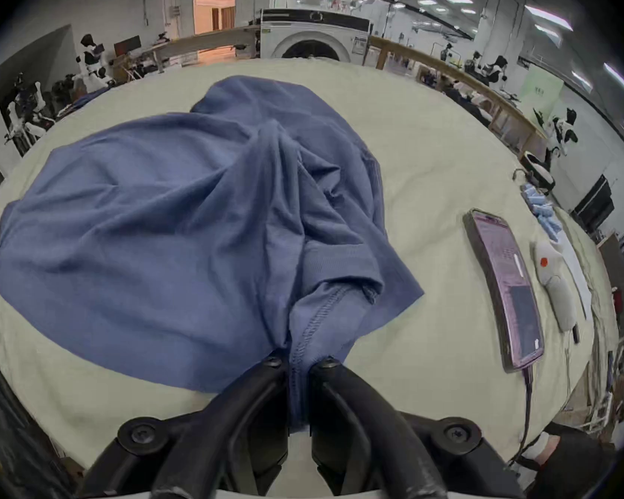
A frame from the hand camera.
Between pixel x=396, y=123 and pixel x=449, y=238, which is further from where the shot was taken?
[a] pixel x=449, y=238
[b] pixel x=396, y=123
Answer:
[b] pixel x=396, y=123
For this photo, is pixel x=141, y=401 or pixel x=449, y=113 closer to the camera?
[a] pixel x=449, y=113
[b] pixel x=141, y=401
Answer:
[b] pixel x=141, y=401
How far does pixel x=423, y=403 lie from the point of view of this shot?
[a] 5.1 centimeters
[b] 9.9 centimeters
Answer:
[b] 9.9 centimeters
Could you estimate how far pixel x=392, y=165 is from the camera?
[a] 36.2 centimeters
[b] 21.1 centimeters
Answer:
[b] 21.1 centimeters
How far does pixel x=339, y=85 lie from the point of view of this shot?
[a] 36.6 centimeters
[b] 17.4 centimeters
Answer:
[a] 36.6 centimeters
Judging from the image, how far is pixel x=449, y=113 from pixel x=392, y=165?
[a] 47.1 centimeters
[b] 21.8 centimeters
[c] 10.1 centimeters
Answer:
[a] 47.1 centimeters
